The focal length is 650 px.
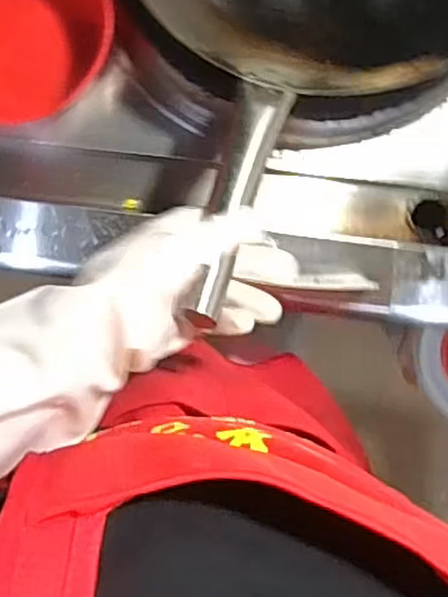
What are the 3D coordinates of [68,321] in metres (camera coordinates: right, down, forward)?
(-0.096, 0.014, 0.398)

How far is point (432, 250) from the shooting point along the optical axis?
0.66 m

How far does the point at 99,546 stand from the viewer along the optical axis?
0.732 feet

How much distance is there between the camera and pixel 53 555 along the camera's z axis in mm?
217

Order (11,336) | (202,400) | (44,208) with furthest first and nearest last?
(44,208) > (202,400) > (11,336)

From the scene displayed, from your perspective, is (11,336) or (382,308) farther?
(382,308)

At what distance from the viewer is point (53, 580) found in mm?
211

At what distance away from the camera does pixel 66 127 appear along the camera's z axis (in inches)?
26.09

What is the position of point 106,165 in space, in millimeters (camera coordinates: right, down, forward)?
(-127, -144, 681)

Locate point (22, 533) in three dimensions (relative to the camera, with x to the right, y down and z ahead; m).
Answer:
(-0.066, 0.075, 0.219)

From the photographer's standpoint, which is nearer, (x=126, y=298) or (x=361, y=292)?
(x=126, y=298)

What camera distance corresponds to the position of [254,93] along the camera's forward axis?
51.9 centimetres

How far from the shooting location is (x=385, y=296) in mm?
659

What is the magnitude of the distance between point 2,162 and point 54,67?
12.1cm

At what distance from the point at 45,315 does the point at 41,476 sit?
0.532ft

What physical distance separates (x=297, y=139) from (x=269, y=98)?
0.417 feet

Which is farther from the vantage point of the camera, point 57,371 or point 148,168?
point 148,168

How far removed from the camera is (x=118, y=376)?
0.42 metres

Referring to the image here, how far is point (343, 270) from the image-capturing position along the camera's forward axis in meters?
0.66

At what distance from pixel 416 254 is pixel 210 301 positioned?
29.6 cm

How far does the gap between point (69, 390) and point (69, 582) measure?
19.6 centimetres

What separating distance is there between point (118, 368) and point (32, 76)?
378 millimetres

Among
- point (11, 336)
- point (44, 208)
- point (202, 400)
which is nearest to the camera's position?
point (11, 336)
